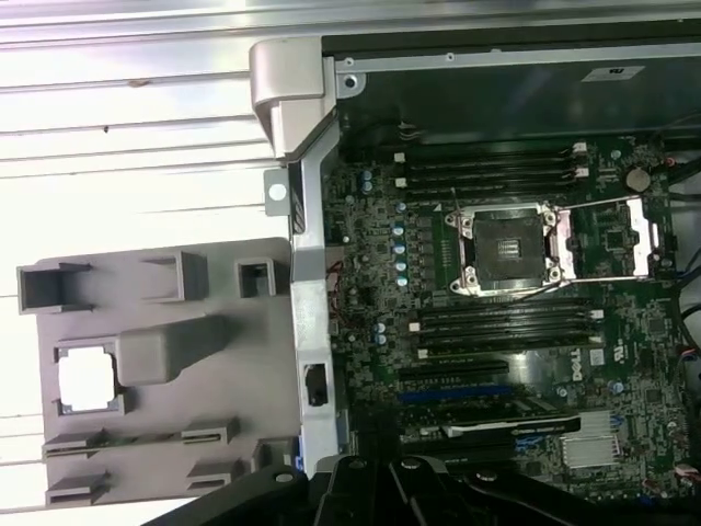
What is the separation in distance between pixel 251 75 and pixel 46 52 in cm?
28.6

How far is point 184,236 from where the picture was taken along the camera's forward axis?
37.3cm

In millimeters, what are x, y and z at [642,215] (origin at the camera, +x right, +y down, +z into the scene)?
(213, -39, 313)

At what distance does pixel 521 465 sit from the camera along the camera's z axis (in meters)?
0.35

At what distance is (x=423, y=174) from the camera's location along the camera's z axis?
35.9cm

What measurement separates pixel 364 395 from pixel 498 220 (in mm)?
181

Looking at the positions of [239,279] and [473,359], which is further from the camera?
[473,359]

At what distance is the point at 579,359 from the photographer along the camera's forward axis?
360 millimetres

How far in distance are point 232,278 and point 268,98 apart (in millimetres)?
191

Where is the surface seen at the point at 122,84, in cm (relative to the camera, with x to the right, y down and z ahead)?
(-20.1, -16.2, 37.8)

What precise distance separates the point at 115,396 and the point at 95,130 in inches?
8.98

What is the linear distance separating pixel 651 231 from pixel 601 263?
5.9cm

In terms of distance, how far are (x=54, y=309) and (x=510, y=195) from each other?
1.222ft

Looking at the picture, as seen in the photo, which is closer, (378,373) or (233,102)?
(378,373)

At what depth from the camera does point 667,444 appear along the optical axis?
1.176ft

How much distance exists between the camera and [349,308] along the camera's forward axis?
1.160 ft

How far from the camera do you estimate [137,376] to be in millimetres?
226

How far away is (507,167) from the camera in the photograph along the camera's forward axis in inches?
14.26

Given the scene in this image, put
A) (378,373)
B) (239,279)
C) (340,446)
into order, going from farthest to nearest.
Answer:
(378,373) > (239,279) > (340,446)

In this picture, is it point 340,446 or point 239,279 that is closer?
point 340,446

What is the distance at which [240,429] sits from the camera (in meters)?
0.36

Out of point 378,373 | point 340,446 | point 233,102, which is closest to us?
point 340,446

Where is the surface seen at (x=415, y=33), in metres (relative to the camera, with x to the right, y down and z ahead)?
(0.032, -0.115, 0.210)
